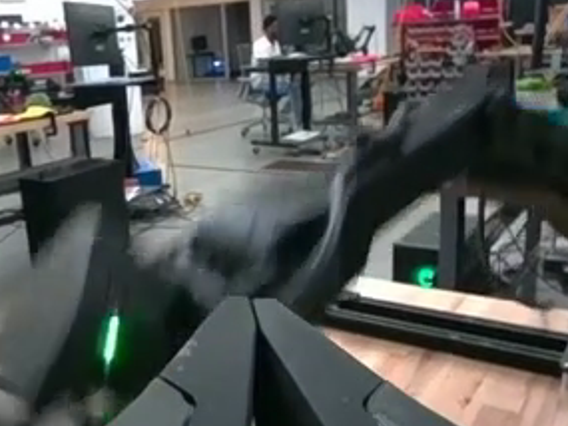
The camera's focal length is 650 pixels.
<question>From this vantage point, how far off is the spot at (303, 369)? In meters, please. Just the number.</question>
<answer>0.08</answer>
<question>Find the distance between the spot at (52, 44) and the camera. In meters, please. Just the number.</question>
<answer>5.41</answer>
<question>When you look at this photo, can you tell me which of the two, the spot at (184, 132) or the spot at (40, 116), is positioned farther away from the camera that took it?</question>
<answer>spot at (184, 132)</answer>
